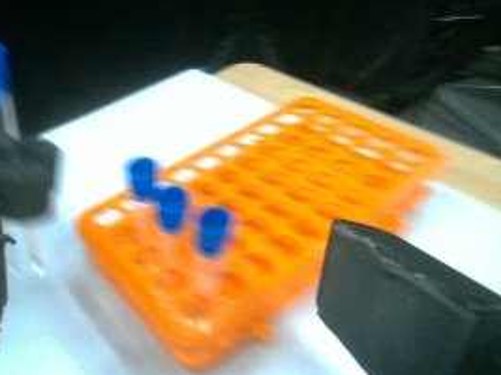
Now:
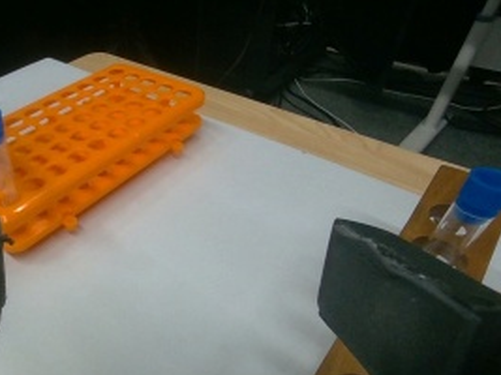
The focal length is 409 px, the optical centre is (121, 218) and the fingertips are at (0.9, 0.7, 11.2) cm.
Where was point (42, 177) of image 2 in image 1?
[237, 272]
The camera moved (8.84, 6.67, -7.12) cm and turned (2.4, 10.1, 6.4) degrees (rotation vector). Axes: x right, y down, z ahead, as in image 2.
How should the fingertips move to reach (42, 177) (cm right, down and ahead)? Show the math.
In image 1: (237, 272)
Lens distortion: small
With the camera's turn undone = (237, 272) rotated by (-2.4, -10.1, -6.4) degrees = (169, 278)
Disparity in x = 169 - 42 = 127 px
Pixels from centre = 169 - 121 = 48 px
Depth = (focal length * move right - pixels from centre * move ahead) / disparity = (409 * 8.84 - 48 * (-7.12)) / 127 = (3615.56 - (-341.76)) / 127 = 3957.32 / 127 = 31.2 cm
Right of the camera = (x - centre x) * depth / focal length = (42 - 121) * 31.2 / 409 = -6.0 cm
Down from the camera = (y - centre y) * depth / focal length = (177 - 218) * 31.2 / 409 = -3.1 cm
From the fingertips = (right, down, depth) - fingertips = (-6.0, -3.1, 31.2) - (0.9, 0.7, 11.2) = (-6.9, -3.8, 20.0) cm
Would closing now pinch that exact spot? no
